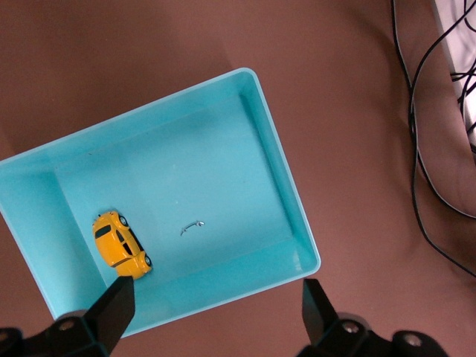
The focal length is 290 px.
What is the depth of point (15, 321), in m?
0.452
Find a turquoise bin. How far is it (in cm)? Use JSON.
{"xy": [195, 155], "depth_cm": 41.2}
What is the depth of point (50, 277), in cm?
34.5
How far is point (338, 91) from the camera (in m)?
0.399
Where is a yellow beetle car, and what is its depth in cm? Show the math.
Location: (121, 251)
Opposite edges: (99, 215), (138, 278)
Span in pixels = √((138 − 99)² + (278 − 215)²) = 74 px
Real span ≈ 10.6 cm
Depth = focal length × real span / span in pixels = 290 × 10.6 / 74 = 41.5 cm
